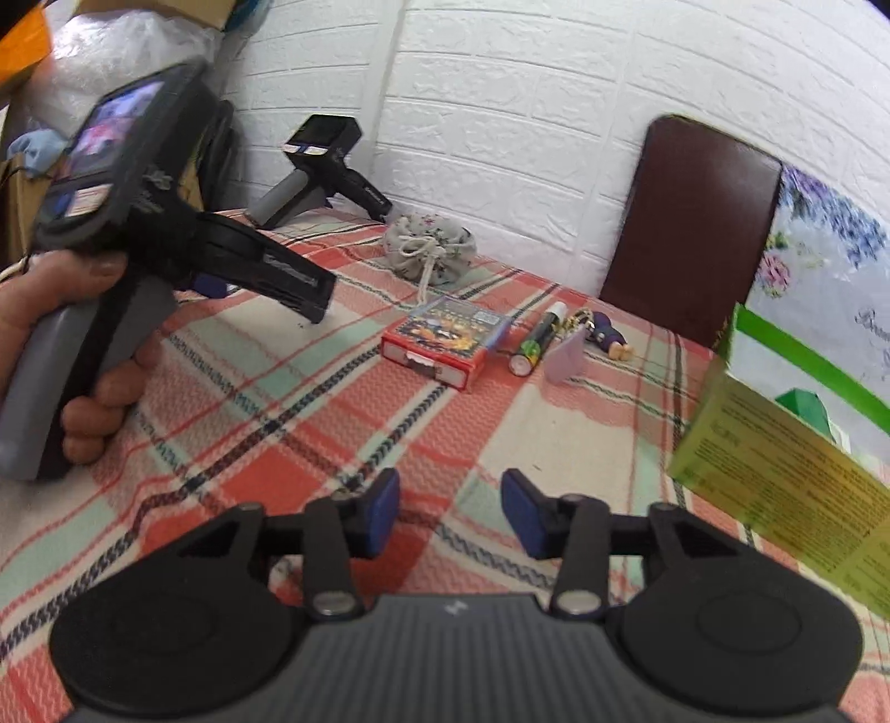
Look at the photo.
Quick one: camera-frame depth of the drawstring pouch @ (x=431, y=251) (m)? It's about 0.322 m away.
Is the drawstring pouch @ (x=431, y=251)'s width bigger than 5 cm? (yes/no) Yes.
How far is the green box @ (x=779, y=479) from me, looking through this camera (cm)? The green box @ (x=779, y=479) sits about 15.7 cm away.
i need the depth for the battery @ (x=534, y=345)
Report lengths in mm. Somewhere near 266 mm.
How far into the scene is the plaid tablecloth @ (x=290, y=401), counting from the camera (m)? Estimated at 0.193 m.
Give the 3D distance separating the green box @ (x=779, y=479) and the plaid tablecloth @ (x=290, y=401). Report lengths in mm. 250 mm or so.
